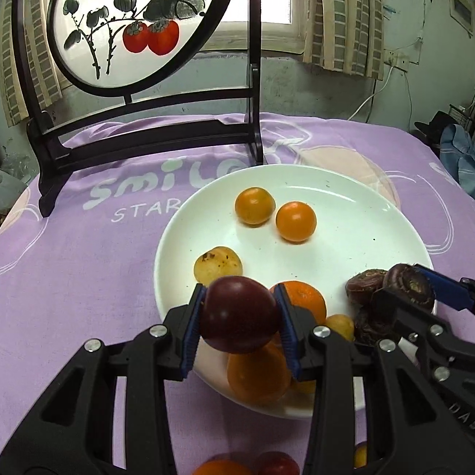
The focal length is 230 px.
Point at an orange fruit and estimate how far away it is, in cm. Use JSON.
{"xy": [294, 218], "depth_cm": 19.6}
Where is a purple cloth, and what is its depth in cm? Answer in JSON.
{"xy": [59, 281], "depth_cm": 18.0}
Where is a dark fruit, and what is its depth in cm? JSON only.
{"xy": [239, 315], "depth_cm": 8.8}
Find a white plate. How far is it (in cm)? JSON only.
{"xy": [361, 231], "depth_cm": 22.0}
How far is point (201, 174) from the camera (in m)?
0.283
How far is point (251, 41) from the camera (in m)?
0.196
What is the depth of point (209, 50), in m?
0.632
